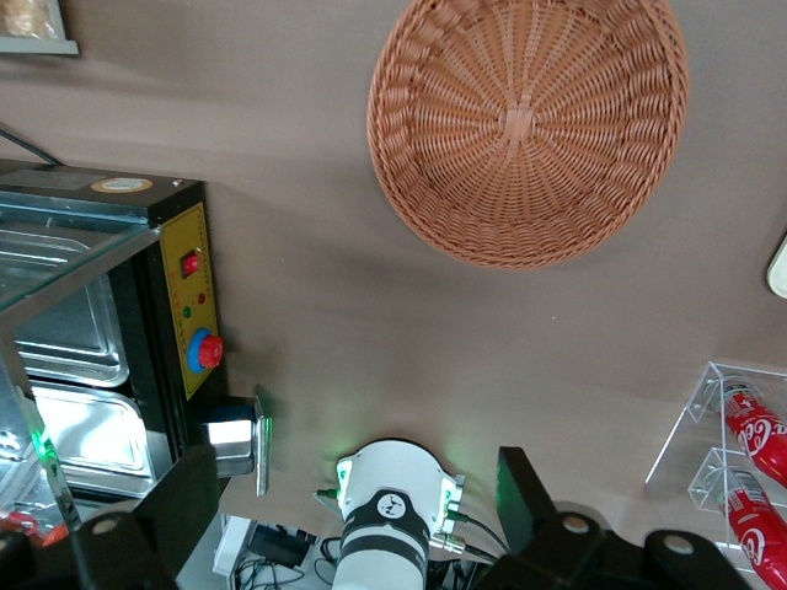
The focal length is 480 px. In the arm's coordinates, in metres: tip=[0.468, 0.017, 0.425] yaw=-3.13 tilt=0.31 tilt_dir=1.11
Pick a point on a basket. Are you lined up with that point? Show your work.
Basket: pixel (529, 122)
Where the gripper would land: (436, 191)
Error right in the image: about 0.093 m
Error up in the image: about 0.073 m
Image right, in the arm's axes = (cos(yaw), sin(yaw)) = (cos(-3.13), sin(-3.13)) = (-1.000, -0.012)
Image up, in the arm's axes = (-sin(yaw), cos(yaw)) = (0.012, -1.000)
Move = error right * image right + error up * image up = 0.093 * (-1.000, -0.012) + 0.073 * (0.012, -1.000) = (-0.092, -0.074) m
Target = tip + move = (0.468, 0.017) + (-0.092, -0.074) = (0.376, -0.057) m
Length of the move = sqrt((-0.092)^2 + (-0.074)^2) = 0.118 m
Lined up (within 0.02 m)? 0.118 >= 0.02, so no
